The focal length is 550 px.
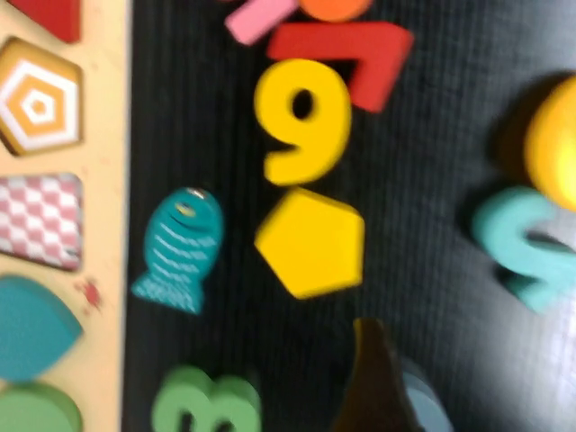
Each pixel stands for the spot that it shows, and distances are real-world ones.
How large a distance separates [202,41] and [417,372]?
136 mm

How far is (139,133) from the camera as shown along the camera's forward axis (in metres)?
0.18

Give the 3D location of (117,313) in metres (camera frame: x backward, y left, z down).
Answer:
(-0.193, 0.061, 0.033)

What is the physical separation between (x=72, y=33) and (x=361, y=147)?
96 mm

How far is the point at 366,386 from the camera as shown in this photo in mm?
83

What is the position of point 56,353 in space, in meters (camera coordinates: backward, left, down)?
(-0.189, 0.080, 0.045)

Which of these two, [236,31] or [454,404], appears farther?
[454,404]

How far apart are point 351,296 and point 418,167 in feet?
0.17

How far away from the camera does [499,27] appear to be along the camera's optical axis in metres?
0.17

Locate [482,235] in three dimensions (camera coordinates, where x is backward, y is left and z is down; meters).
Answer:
(-0.179, -0.063, 0.005)

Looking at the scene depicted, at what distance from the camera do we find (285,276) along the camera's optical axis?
0.18m

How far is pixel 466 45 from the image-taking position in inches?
6.89

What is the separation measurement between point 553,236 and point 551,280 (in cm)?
1.7

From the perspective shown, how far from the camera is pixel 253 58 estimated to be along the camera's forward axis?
176mm

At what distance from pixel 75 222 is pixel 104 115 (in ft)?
0.13

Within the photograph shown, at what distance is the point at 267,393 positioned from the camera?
0.20m

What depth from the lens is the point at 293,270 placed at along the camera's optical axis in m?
0.18

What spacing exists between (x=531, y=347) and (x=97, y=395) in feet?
0.51

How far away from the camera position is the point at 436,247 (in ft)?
0.62
